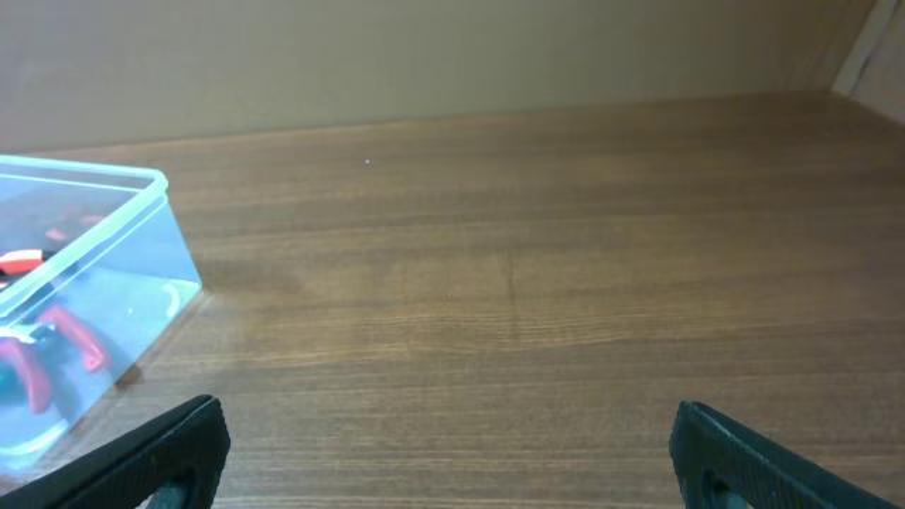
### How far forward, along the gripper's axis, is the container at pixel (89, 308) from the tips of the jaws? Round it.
Projected onto the approach axis, the distance from the fingertips to the container at pixel (89, 308) comes to 16 centimeters.

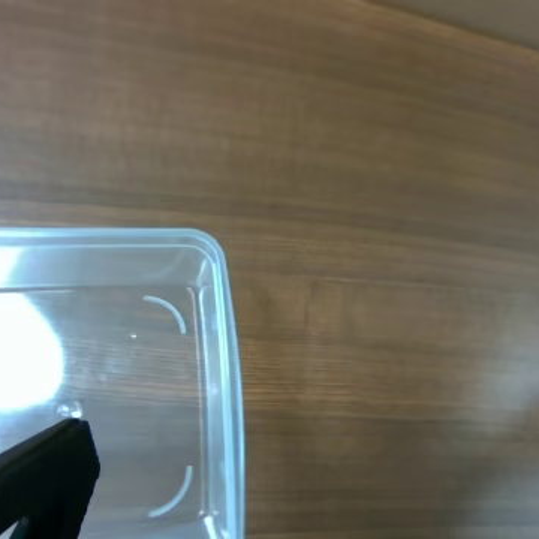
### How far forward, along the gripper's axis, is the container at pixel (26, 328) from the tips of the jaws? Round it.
Projected onto the approach axis, the distance from the fingertips to the container at pixel (26, 328) comes to 20 centimeters.

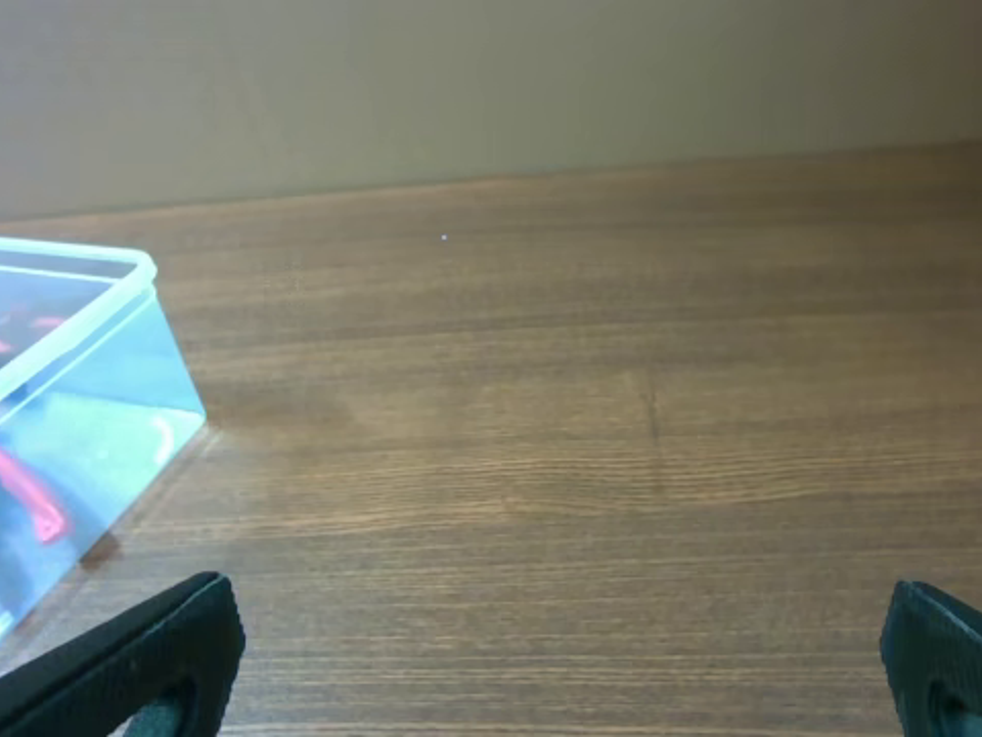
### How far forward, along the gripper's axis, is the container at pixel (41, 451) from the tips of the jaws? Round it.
Projected onto the approach axis, the distance from the fingertips to the container at pixel (41, 451) comes to 16 centimeters.

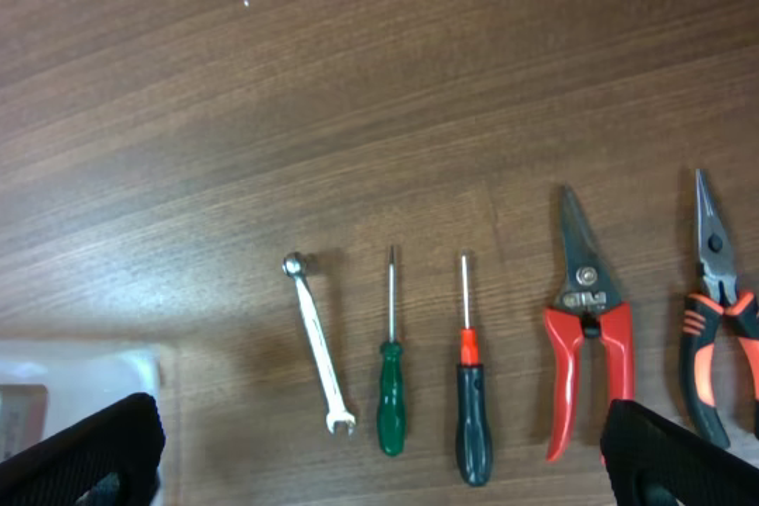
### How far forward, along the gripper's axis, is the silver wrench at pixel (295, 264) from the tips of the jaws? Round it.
Projected onto the approach axis, the distance from the fingertips to the silver wrench at pixel (295, 264) comes to 19 centimeters.

